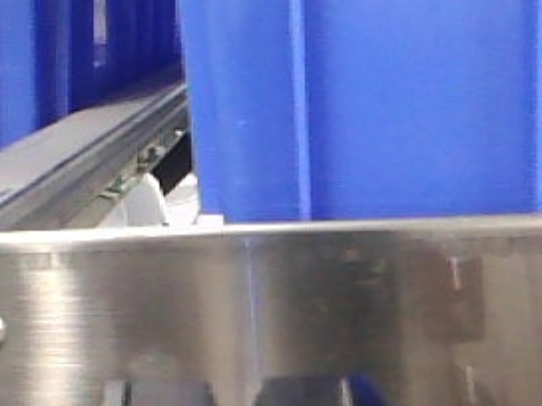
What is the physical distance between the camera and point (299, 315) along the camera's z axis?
0.261 metres

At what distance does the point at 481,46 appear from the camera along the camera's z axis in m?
0.274

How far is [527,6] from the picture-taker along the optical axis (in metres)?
0.271

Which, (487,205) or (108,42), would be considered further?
(108,42)

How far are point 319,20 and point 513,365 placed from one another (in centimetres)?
10.5

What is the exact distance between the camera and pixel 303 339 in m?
0.260

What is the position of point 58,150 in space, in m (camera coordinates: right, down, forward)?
(-0.093, -0.023, 0.428)

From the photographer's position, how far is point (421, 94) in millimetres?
279

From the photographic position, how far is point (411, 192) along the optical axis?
0.935 feet

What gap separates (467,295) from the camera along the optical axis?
0.851 feet

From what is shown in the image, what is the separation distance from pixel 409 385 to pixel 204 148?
0.092 meters

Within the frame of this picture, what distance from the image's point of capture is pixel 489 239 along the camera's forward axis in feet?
0.836

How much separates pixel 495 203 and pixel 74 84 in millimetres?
364

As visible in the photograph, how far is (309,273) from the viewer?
259 mm

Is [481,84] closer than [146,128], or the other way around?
[481,84]

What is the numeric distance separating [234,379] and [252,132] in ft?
0.233

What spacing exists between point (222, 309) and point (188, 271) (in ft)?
0.045

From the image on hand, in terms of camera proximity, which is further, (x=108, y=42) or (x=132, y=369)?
(x=108, y=42)

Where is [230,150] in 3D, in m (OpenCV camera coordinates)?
(-0.012, -0.016, 0.289)

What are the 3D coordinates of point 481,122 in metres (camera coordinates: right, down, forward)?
(0.059, -0.023, 0.279)

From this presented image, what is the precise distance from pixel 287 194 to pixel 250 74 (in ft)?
0.120
